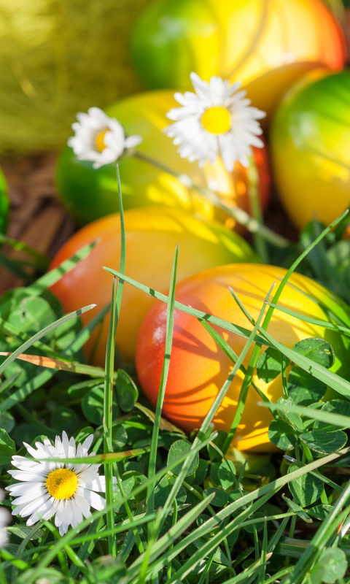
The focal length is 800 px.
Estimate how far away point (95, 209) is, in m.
0.221
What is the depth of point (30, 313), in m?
0.172
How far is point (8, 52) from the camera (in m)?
0.272
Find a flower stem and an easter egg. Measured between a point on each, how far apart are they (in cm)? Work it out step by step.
Flower stem: at (219, 203), depth: about 19.1 cm
Easter egg: at (150, 177), depth: about 21.1 cm
Offset across the image: about 1.9 cm
Depth offset = 21.1 - 19.1 = 2.0 cm
Distance = sqrt(offset across the image^2 + depth offset^2) = sqrt(1.9^2 + 2.0^2) = 2.8 cm
